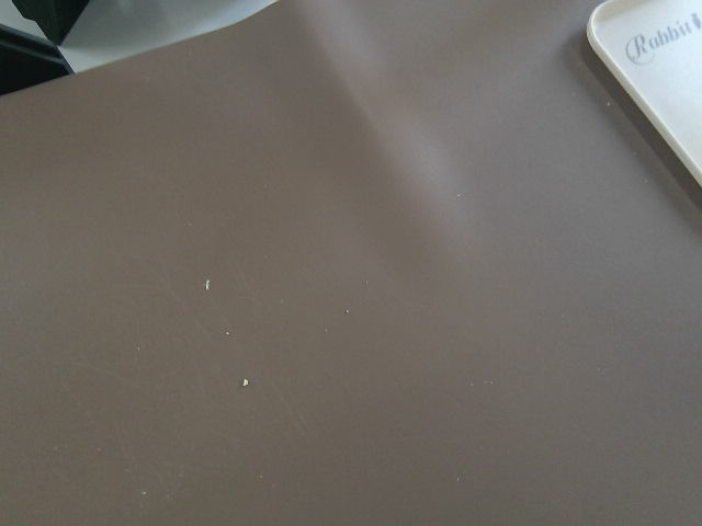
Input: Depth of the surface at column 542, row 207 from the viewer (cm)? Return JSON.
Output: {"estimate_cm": 38.0}
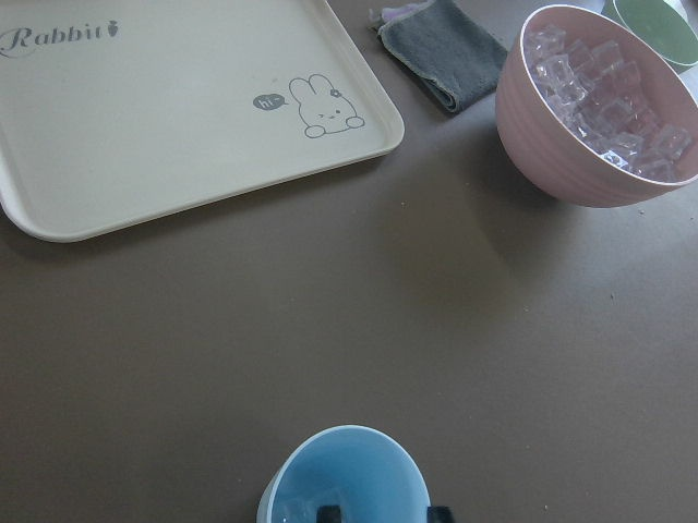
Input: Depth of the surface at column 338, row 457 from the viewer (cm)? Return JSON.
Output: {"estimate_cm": 27.0}
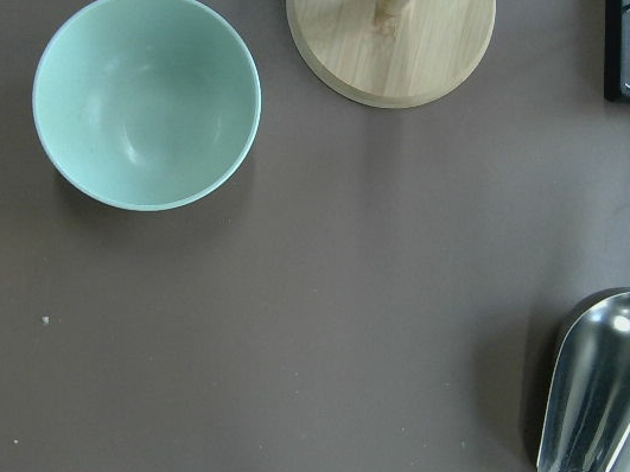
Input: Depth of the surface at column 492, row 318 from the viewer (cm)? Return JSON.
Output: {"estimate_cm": 39.3}
